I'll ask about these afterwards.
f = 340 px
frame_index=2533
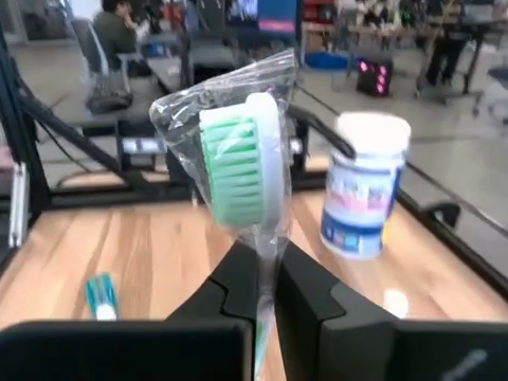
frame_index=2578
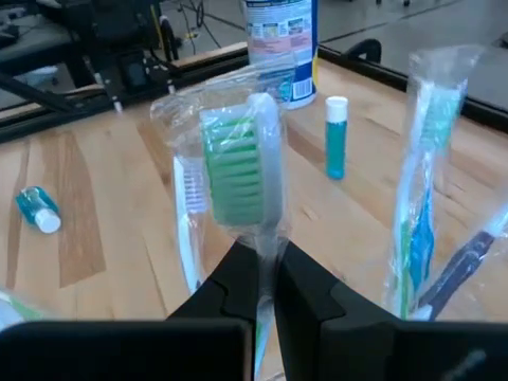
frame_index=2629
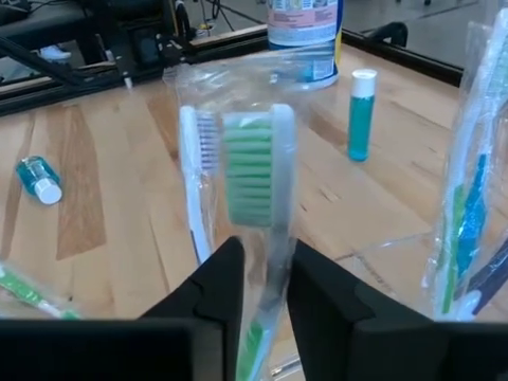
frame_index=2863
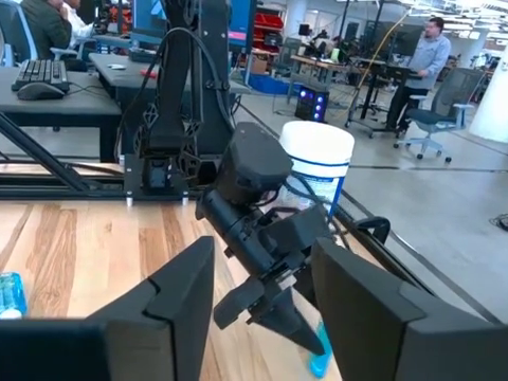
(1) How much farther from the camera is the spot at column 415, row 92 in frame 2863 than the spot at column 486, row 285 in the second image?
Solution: 4.412 meters.
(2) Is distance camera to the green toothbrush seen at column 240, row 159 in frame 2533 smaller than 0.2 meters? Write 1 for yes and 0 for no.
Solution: 1
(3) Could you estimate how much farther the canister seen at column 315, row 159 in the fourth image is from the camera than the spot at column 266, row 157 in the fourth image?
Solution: About 0.136 meters.
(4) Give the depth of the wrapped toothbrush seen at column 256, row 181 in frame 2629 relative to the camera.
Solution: About 0.088 meters.
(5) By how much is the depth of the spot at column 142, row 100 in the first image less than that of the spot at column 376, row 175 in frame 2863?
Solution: 2.541 meters.
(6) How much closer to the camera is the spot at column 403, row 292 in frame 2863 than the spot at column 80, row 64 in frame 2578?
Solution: 0.885 meters.
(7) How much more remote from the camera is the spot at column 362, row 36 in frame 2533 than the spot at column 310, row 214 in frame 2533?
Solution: About 4.341 meters.
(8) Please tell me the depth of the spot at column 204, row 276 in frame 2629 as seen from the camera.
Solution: About 0.076 meters.
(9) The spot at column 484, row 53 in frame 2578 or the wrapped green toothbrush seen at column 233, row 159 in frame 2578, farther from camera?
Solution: The spot at column 484, row 53 in frame 2578.
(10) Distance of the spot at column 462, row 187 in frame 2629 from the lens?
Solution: About 0.157 meters.
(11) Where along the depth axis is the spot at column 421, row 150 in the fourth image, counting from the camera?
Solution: About 4.578 meters.
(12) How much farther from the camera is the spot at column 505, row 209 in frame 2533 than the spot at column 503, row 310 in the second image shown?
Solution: 2.166 meters.
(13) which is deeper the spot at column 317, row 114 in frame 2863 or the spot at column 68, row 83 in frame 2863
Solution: The spot at column 317, row 114 in frame 2863.
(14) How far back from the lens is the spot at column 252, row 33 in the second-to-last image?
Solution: About 0.738 meters.
